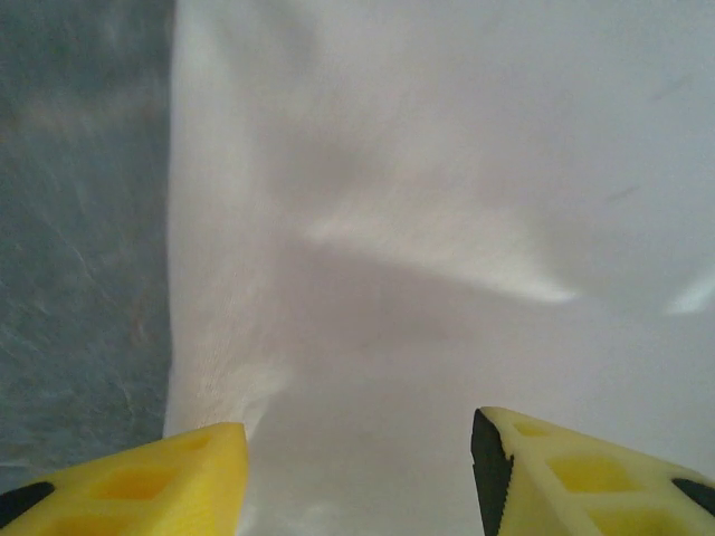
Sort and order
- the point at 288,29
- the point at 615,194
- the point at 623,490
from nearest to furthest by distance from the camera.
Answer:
the point at 623,490
the point at 288,29
the point at 615,194

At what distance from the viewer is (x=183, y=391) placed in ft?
0.398

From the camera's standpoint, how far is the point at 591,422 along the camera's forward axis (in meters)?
0.143

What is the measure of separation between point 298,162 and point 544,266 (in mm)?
78

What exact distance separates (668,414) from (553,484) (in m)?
0.117

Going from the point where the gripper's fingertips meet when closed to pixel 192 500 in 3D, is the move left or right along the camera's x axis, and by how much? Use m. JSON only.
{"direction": "left", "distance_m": 0.025}

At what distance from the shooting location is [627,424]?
5.71 inches

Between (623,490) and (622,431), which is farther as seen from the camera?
(622,431)

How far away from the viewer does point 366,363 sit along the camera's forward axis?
127 millimetres

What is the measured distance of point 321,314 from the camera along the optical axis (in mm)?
123

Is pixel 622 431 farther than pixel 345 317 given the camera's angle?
Yes

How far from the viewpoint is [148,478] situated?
2.82 inches

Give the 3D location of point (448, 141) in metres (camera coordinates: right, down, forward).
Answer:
(0.027, -0.035, 0.121)

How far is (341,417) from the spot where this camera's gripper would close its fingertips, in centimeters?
3.7

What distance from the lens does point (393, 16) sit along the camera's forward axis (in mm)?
113

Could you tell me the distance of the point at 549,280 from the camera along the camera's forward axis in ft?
0.433

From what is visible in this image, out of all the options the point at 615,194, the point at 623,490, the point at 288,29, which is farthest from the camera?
the point at 615,194

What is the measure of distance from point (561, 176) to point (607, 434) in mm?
87

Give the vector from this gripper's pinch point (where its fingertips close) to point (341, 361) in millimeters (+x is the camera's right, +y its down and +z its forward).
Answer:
(-4, -8, 33)

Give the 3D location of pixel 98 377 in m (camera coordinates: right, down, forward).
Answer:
(-0.068, 0.029, 0.117)

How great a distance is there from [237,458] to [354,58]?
0.099m

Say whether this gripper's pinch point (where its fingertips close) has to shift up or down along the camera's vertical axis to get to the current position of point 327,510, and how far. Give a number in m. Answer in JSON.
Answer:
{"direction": "down", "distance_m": 0.039}

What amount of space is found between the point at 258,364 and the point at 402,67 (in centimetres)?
9.0

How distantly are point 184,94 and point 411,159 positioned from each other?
6.1 centimetres

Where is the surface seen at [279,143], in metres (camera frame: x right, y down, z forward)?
(-0.019, -0.033, 0.114)

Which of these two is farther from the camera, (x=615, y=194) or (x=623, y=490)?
(x=615, y=194)

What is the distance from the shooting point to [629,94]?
0.414 ft
